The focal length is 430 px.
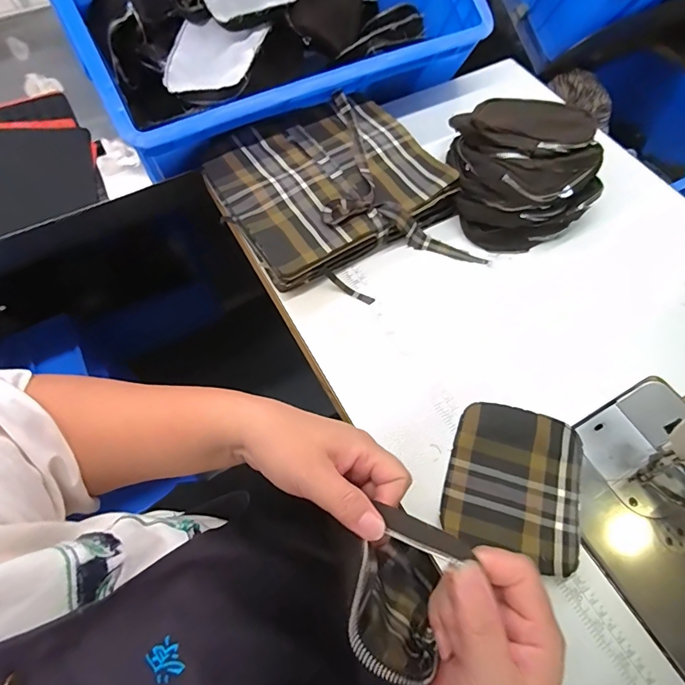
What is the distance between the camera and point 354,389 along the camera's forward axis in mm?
439

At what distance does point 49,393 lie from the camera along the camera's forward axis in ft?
1.038

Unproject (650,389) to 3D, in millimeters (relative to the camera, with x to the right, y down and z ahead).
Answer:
(308, 47, 425)

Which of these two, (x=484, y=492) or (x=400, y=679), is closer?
(x=400, y=679)

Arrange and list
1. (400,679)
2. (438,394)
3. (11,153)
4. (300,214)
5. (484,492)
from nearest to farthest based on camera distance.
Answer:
1. (400,679)
2. (484,492)
3. (438,394)
4. (300,214)
5. (11,153)

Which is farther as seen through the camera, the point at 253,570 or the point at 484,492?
the point at 484,492

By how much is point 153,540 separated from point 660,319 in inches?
21.42

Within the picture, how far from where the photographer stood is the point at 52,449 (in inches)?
10.88

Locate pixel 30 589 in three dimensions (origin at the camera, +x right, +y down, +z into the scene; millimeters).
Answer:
(-135, 107, 184)

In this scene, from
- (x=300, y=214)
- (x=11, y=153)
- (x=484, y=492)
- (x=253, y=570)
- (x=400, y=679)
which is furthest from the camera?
(x=11, y=153)

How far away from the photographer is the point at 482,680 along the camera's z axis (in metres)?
0.213

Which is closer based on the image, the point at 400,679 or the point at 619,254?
the point at 400,679

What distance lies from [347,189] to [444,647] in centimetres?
44.1

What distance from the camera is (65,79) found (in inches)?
25.01

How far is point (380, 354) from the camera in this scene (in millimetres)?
452

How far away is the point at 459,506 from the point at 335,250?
284 mm

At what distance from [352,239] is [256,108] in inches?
8.38

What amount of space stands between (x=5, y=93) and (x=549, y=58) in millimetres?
920

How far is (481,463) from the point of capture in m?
0.395

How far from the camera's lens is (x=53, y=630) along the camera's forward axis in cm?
17.6

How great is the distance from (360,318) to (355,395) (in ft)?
0.286

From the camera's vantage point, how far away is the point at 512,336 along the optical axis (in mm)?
464

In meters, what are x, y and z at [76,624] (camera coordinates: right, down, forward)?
(-0.115, 0.121, 0.183)
